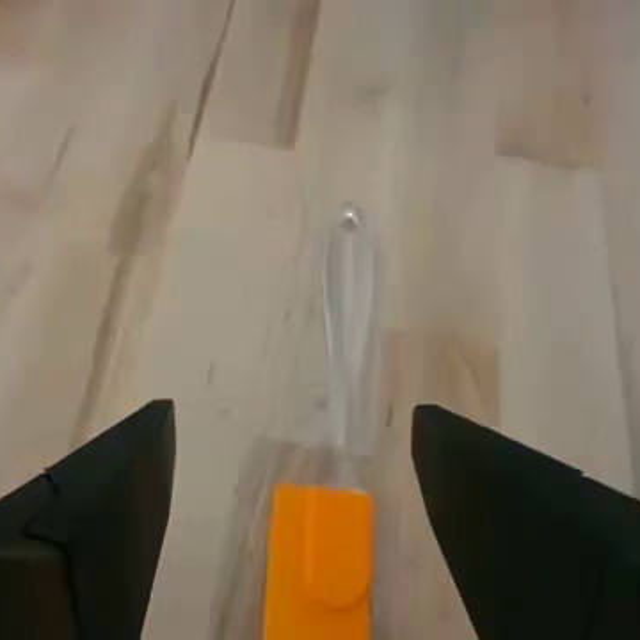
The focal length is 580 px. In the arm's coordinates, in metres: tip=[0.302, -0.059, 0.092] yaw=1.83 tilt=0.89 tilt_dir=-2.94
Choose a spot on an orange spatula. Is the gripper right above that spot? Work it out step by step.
Orange spatula: pixel (319, 568)
Spot straight below the gripper: (253, 539)
Gap right in the picture ≈ 0.022 m
Gap up in the picture ≈ -0.011 m
Picture right, in the arm's axes = (cos(yaw), sin(yaw)) = (cos(1.83), sin(1.83)) = (-0.256, 0.967)
Picture up, in the arm's axes = (-sin(yaw), cos(yaw)) = (-0.967, -0.256)
Move = gap right × picture right + gap up × picture up = 0.022 × (-0.256, 0.967) + (-0.011) × (-0.967, -0.256) = (0.005, 0.024) m
Target = tip + move = (0.302, -0.059) + (0.005, 0.024) = (0.307, -0.035) m
Length of the move = √(0.005² + 0.024²) = 0.025 m
Lined up (within 0.02 m)? 0.025 ≥ 0.02, so no
